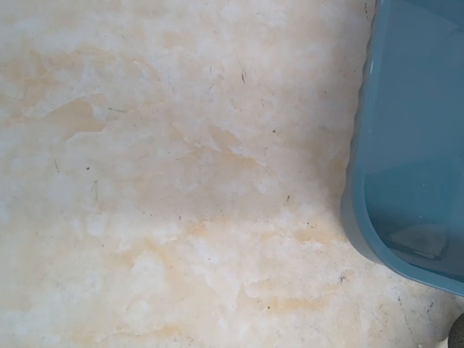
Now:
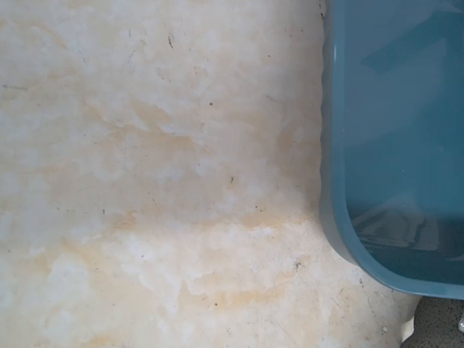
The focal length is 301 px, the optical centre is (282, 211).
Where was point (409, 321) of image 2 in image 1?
[443, 341]
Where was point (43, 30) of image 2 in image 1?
[143, 65]
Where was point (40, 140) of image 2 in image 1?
[133, 154]
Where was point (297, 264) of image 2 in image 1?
[341, 278]
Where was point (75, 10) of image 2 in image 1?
[168, 49]
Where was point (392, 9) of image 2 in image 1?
[436, 55]
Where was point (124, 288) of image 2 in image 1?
[192, 285]
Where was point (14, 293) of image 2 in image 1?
[104, 280]
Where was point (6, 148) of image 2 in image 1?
[107, 159]
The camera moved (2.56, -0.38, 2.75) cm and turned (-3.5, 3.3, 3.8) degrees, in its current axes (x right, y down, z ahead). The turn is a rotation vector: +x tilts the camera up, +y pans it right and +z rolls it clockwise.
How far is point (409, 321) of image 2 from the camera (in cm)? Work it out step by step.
In image 1: (443, 341)
Lens distortion: small, but non-square pixels can throw off triangulation
Estimated depth ≈ 23.6 cm
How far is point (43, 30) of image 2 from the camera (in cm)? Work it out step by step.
In image 1: (143, 65)
Lens distortion: small, but non-square pixels can throw off triangulation
Estimated depth ≈ 20.0 cm
